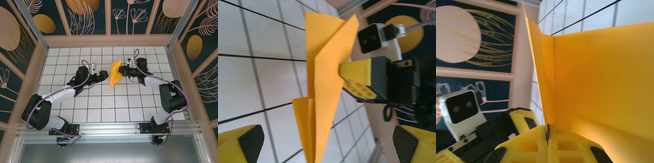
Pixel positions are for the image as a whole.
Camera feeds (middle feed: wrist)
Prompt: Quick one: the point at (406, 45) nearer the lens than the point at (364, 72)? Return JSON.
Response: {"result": false}

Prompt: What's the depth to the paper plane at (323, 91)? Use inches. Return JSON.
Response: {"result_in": 5.8}

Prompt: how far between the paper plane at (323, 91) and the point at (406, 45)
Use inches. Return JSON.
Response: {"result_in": 24.3}

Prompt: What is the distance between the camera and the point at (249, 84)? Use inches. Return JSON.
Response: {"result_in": 9.0}

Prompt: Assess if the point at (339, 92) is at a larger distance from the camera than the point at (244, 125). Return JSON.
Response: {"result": false}

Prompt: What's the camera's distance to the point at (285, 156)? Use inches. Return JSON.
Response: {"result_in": 9.7}

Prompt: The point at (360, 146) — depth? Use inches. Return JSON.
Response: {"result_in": 19.9}

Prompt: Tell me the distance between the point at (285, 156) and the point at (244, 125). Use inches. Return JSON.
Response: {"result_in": 3.8}

